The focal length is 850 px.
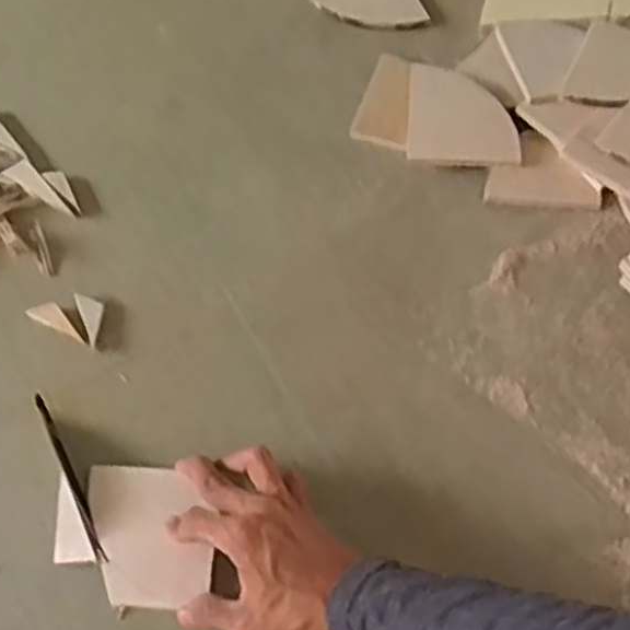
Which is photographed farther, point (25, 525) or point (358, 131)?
point (358, 131)

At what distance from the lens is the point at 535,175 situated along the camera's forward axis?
2.461 feet

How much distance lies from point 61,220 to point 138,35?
228mm

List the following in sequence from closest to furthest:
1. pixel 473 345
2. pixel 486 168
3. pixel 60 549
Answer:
pixel 60 549, pixel 473 345, pixel 486 168

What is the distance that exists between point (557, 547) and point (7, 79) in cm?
64.3

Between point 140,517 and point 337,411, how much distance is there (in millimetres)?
168

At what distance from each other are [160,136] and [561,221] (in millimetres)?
368

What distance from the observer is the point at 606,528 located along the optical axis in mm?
605

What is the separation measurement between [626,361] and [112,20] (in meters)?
0.584

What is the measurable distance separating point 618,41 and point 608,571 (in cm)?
46.4

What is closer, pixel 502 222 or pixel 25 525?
pixel 25 525

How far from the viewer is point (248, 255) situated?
0.737 meters

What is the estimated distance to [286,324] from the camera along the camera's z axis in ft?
2.301

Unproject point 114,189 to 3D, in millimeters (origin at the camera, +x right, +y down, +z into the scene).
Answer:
(-177, -110, 762)

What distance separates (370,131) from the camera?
786mm

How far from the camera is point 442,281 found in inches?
28.44

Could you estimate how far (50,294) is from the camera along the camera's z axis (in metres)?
0.707

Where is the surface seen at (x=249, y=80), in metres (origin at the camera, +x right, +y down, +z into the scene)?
(-0.062, -0.223, 0.833)

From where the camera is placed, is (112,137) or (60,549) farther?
(112,137)

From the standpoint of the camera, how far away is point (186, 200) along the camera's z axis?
76.2 centimetres

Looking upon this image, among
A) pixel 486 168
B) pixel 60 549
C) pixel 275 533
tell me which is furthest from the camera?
pixel 486 168

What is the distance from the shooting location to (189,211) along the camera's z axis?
0.757 metres

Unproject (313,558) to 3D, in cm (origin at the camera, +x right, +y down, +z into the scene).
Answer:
(-0.1, 15.5, 53.4)
